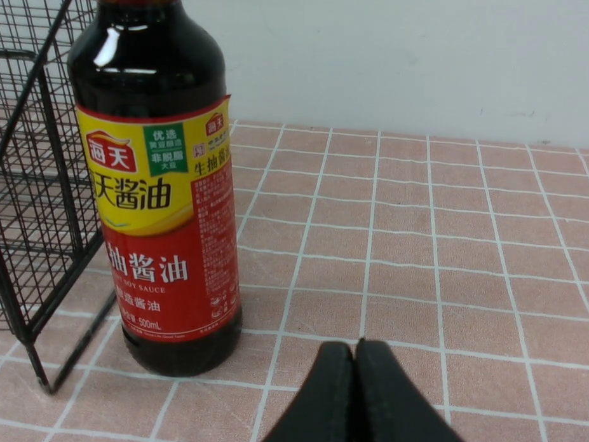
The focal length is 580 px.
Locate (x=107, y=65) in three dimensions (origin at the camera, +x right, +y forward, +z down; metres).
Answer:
(-0.077, 0.249, -0.065)

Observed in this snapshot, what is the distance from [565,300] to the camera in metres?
0.389

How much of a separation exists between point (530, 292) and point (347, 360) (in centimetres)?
33.2

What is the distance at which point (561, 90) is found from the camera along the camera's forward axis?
1.804ft

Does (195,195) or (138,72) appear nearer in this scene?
(138,72)

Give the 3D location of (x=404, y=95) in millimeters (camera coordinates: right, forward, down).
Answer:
(111, 579, -127)

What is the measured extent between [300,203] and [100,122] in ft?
0.821

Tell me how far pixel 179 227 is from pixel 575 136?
45.6 centimetres

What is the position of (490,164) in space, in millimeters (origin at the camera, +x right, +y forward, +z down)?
(190, 550, -55)

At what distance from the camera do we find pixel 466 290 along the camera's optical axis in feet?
1.304

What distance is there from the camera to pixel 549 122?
1.870ft

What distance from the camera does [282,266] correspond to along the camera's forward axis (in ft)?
1.375

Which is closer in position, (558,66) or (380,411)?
(380,411)

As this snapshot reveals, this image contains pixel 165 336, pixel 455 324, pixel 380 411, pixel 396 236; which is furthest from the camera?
pixel 396 236

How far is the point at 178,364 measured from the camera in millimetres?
330

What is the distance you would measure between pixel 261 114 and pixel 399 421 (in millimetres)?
558

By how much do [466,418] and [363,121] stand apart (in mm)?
365

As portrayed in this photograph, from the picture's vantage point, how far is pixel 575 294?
39.5cm

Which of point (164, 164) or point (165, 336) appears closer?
point (164, 164)

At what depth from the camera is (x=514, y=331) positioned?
36.4 centimetres

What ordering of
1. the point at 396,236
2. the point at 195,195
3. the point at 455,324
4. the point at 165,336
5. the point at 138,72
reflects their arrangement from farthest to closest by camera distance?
the point at 396,236 > the point at 455,324 > the point at 165,336 > the point at 195,195 > the point at 138,72

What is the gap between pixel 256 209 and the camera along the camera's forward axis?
1.577 ft

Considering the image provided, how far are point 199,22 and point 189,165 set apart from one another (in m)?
0.348
